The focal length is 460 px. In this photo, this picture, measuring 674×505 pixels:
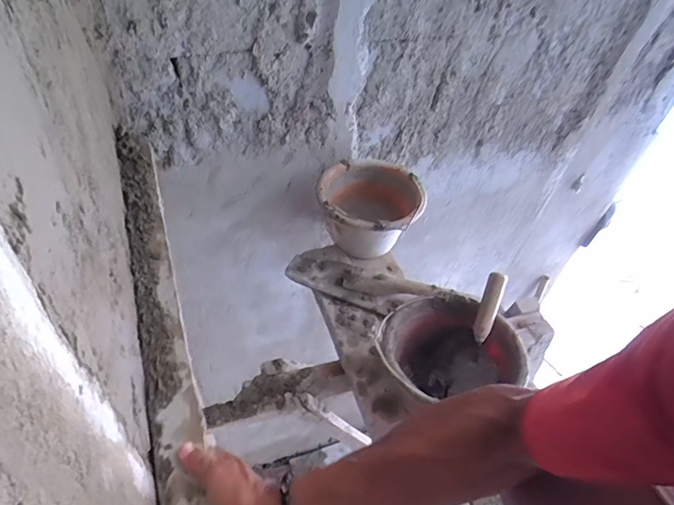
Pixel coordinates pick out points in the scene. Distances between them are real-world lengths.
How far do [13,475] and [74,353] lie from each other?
0.117 metres

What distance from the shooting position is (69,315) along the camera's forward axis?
0.291 metres

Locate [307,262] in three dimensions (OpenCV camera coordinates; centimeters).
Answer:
(-7.2, 2.4, 114.9)

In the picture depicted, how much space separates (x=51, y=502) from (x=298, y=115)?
0.986 meters

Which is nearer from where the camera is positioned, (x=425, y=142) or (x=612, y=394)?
(x=612, y=394)

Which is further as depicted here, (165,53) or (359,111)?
(359,111)

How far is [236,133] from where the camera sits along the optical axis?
1.059 metres

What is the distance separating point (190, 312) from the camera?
148.7 centimetres

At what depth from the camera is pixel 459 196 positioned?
1556mm

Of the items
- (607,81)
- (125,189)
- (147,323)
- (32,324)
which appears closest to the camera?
(32,324)

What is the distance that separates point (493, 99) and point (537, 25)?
21.4 centimetres

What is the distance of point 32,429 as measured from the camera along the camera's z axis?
0.200 meters

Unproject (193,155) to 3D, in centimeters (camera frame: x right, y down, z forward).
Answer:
(-32.1, -21.9, 104.5)

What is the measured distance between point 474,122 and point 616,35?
0.551m

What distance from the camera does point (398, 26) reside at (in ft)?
3.383

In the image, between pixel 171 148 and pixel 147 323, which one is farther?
pixel 171 148

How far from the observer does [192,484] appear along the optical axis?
17.93 inches

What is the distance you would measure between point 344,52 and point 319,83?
87mm

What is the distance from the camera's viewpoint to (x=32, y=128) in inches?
11.69

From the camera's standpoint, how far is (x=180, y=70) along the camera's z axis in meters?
0.922

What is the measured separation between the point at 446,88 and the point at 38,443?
1212mm

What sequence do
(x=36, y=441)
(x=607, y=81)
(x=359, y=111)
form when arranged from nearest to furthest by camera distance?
(x=36, y=441) < (x=359, y=111) < (x=607, y=81)

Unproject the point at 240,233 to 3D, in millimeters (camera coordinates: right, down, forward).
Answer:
(-254, -50, 1229)
